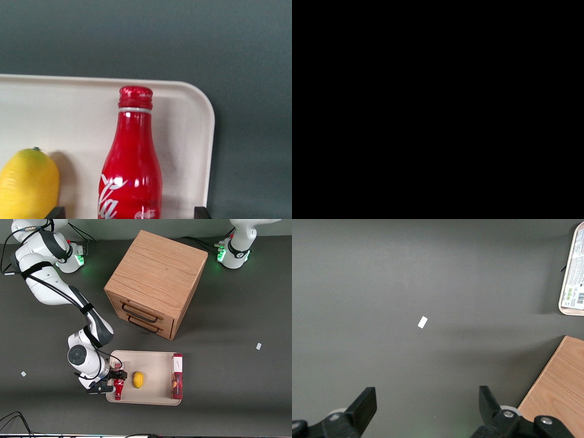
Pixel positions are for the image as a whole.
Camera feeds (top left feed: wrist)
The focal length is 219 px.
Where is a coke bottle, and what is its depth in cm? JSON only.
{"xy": [130, 192], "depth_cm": 14.8}
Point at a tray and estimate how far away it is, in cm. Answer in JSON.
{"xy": [71, 107], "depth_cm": 23.0}
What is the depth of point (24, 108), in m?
0.241
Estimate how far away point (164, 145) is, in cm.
21.0
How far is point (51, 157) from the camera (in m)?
0.232
